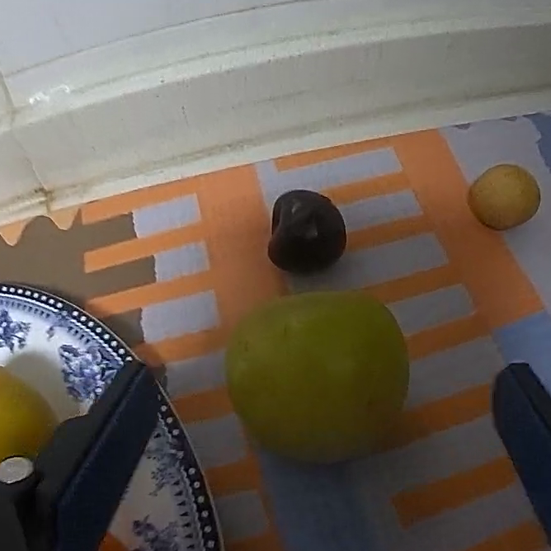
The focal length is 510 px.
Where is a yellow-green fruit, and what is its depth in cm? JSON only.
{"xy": [319, 364], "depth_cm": 11.4}
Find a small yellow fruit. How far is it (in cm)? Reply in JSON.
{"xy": [502, 196], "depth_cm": 18.4}
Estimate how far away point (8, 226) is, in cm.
19.9
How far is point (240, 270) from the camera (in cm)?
18.6
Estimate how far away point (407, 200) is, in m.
0.205
